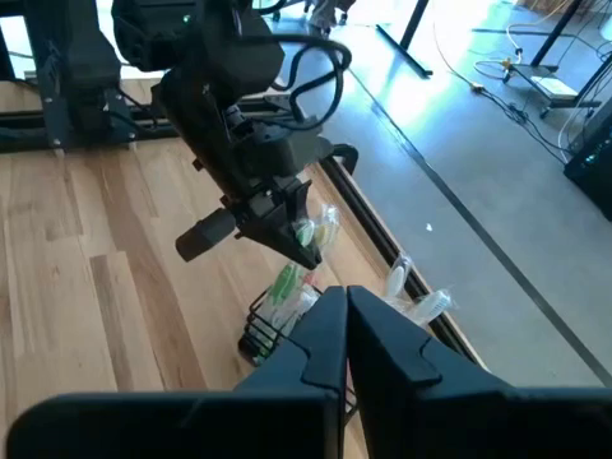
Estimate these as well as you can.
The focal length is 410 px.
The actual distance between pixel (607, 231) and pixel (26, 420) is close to 2.99 metres.
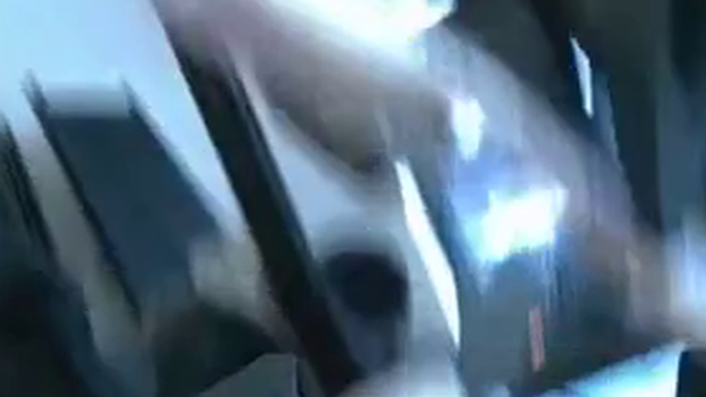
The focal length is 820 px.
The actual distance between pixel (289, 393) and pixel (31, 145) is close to 3.07 metres.
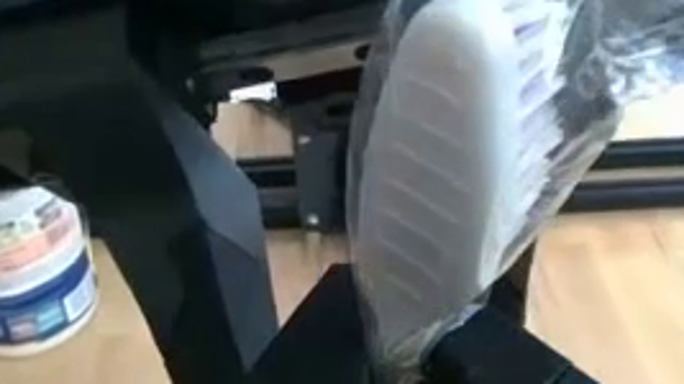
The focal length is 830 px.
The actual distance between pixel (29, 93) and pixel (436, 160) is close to 0.07 metres.
